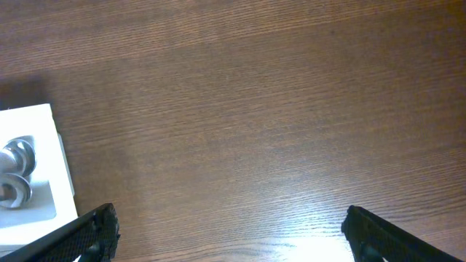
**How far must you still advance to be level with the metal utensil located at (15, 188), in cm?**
Approximately 12.7 cm.

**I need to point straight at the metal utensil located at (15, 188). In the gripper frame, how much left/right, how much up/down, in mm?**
You'd move 229 mm left and 88 mm down.

